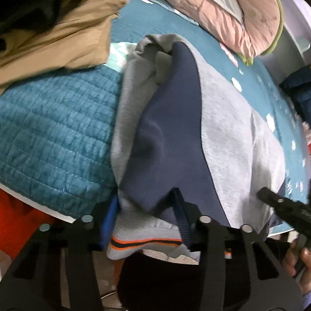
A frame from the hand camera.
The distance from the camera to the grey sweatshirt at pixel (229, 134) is 15.7 cm.
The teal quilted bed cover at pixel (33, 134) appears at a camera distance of 9.0 cm.
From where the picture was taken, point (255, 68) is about 52.5 cm away.
